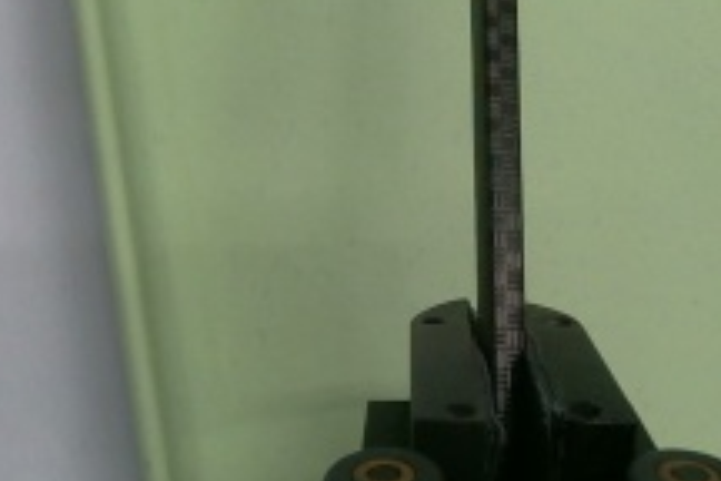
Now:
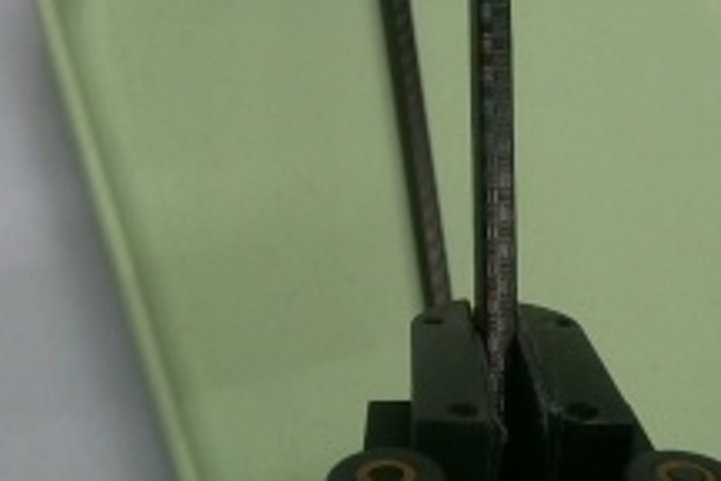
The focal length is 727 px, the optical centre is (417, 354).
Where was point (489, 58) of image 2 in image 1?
moved
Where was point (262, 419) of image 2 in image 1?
[237, 255]
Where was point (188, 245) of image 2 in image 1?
[181, 43]
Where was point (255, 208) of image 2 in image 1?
[266, 20]
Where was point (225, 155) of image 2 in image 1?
out of view
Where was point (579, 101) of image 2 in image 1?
out of view
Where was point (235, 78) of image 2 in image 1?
out of view
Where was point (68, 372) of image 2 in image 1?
[14, 157]
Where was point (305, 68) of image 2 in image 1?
out of view
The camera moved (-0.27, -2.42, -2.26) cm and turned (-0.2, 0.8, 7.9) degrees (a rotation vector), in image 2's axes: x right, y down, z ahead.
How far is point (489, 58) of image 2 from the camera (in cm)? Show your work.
In image 1: it moved, so can't triangulate
Depth by eye: about 10.0 cm
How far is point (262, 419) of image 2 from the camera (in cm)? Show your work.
In image 1: (237, 255)
Lens distortion: small
With the camera's turn undone = (237, 255) rotated by (0.2, -0.8, -7.9) degrees = (214, 279)
Parallax in y = 279 - 419 = -140 px
Pixels from centre = 279 - 354 = -75 px
Depth = (focal length * move down - pixels from centre * move ahead) / parallax = (727 * (-2.42) - (-75) * (-2.26)) / (-140) = (-1759.34 - 169.5) / (-140) = -1928.84 / (-140) = 13.8 cm
